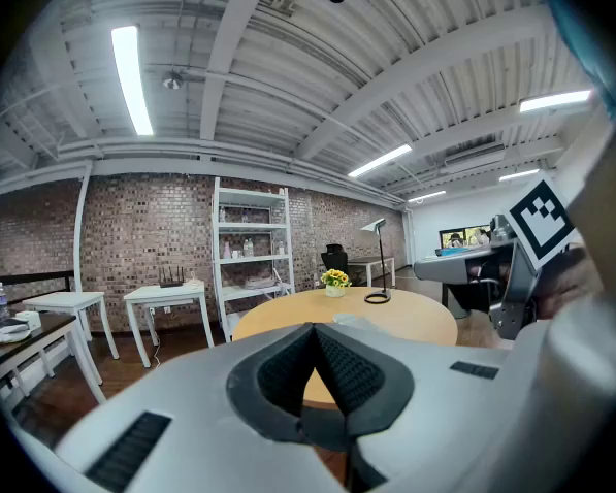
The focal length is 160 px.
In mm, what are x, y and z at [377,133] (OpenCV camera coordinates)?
(1234, -2021, 2281)

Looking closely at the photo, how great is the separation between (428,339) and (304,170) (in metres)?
2.968

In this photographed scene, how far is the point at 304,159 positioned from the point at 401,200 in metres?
4.139

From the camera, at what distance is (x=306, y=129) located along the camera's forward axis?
7.100ft

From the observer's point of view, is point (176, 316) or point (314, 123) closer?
point (176, 316)

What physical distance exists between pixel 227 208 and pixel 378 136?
2931 millimetres

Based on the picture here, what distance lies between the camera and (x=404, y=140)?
2.355 meters

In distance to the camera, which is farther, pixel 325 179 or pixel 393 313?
pixel 325 179

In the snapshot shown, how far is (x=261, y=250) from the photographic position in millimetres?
2596

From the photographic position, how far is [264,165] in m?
2.422

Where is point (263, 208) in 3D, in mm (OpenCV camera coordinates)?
(-773, -658, 2618)

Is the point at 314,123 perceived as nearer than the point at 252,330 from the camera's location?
No

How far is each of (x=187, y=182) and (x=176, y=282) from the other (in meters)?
1.515

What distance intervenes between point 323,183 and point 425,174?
8.820ft

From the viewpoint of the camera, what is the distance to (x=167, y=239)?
1.780 metres

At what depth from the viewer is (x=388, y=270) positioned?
442.4 cm

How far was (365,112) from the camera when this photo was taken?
1.509m

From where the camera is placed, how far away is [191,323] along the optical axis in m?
1.846

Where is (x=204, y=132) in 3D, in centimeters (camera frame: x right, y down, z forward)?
(-132.0, -145.6, 150.5)

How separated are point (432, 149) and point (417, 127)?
49.4 centimetres

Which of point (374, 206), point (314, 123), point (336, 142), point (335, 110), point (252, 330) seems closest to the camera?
point (252, 330)

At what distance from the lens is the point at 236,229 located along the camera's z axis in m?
2.217

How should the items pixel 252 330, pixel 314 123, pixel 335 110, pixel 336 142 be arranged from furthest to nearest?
pixel 336 142
pixel 314 123
pixel 335 110
pixel 252 330
